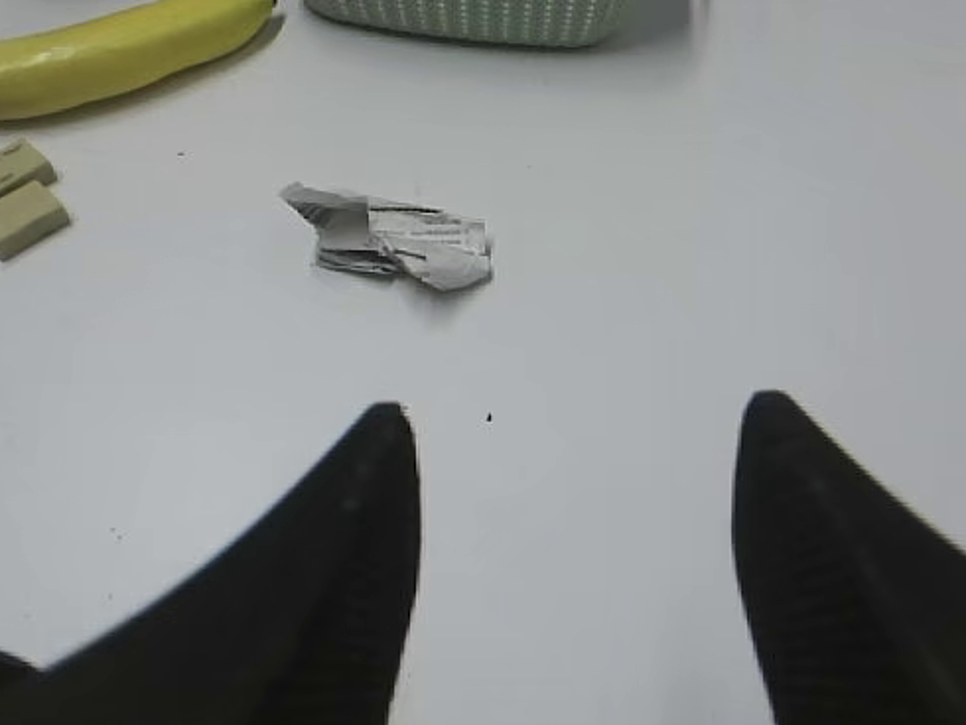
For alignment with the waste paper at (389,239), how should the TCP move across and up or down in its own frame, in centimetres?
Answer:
left: 7.6 and down: 8.2
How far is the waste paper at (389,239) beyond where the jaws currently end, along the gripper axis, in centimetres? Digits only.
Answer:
27.7
